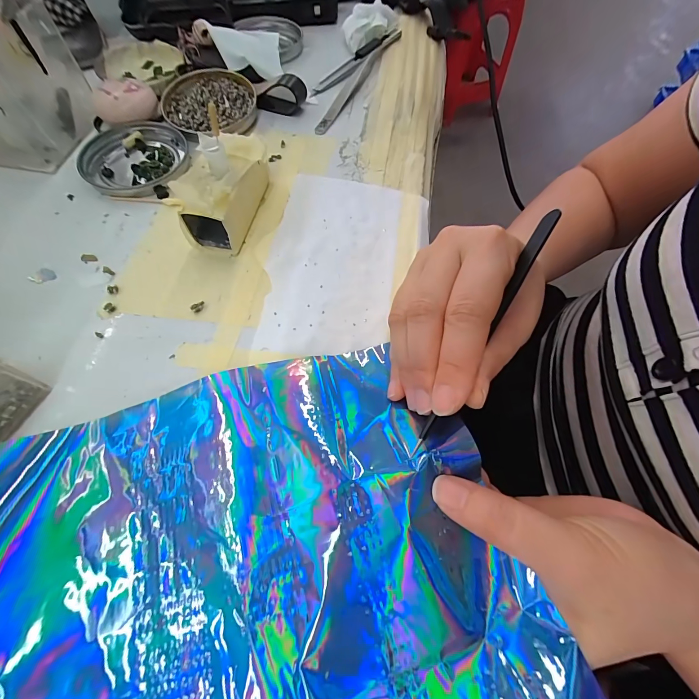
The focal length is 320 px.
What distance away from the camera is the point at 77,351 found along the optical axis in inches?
7.35

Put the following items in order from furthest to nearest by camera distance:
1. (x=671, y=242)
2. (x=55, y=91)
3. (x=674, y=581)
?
(x=55, y=91)
(x=671, y=242)
(x=674, y=581)

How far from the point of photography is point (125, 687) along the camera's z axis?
0.400 ft

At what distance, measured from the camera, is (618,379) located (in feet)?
0.64

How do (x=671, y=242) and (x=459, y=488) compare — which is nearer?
(x=459, y=488)

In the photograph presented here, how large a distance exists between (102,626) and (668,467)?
10.74 inches

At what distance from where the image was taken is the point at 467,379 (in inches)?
5.29

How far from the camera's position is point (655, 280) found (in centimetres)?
18.0

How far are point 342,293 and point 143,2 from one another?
401mm

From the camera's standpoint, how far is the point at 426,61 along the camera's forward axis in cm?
33.0

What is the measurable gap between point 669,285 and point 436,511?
0.576 feet

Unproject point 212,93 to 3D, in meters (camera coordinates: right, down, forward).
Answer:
(-0.123, -0.230, 0.285)

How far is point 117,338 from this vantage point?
0.626 feet

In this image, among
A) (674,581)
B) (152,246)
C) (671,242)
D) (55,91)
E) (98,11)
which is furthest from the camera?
(98,11)

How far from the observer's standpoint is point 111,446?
0.16m

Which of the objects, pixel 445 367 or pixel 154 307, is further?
pixel 154 307

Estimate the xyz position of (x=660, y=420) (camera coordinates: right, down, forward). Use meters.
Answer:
(0.167, 0.038, 0.170)

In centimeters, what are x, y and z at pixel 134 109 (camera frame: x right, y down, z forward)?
(-17.8, -19.9, 26.4)

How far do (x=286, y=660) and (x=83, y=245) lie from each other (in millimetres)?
265

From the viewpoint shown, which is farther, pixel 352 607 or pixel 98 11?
pixel 98 11

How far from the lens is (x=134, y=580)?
5.42 inches

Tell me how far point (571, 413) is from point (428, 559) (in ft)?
0.59

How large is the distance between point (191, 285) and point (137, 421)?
0.300 ft
